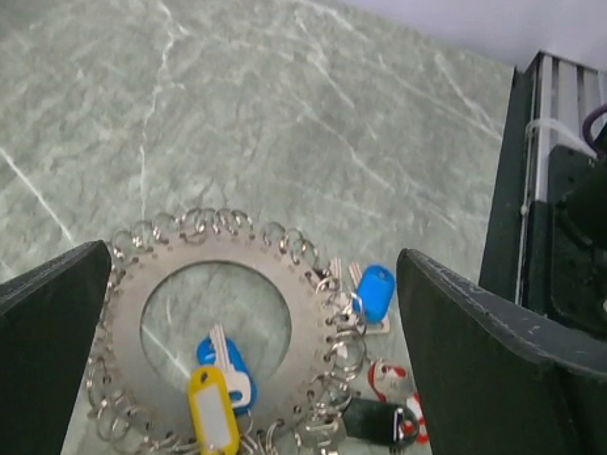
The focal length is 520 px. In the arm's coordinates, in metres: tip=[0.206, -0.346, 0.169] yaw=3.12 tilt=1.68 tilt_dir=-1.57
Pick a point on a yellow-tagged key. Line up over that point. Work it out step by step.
Yellow-tagged key: pixel (215, 424)
Spot straight below the gripper: (211, 438)
Error right in the picture: about 0.001 m
Error up in the picture: about 0.006 m
Picture right, in the arm's axes = (cos(yaw), sin(yaw)) = (cos(3.12), sin(3.12)) = (-1.000, 0.022)
Picture up, in the arm's axes = (-sin(yaw), cos(yaw)) = (-0.022, -1.000)
Move = error right * picture right + error up * picture up = 0.001 * (-1.000, 0.022) + 0.006 * (-0.022, -1.000) = (-0.001, -0.006) m
Goal = tip + move = (0.206, -0.346) + (-0.001, -0.006) = (0.205, -0.352) m
Distance to move = sqrt((-0.001)^2 + (-0.006)^2) = 0.006 m
Lined up before the move (within 0.02 m)? 0.006 < 0.02, so yes
